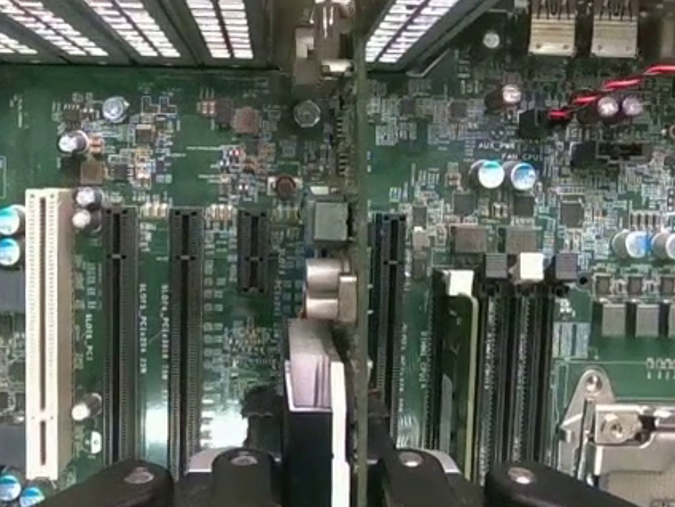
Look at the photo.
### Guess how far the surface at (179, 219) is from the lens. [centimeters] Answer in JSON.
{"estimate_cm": 18.2}

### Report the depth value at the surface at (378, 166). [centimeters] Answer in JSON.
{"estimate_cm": 19.3}

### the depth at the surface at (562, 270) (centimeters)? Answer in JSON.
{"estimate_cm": 18.3}

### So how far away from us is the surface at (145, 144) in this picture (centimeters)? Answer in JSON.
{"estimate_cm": 18.5}

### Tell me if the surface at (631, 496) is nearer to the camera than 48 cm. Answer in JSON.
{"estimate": true}

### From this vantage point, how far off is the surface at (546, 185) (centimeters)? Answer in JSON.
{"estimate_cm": 19.9}

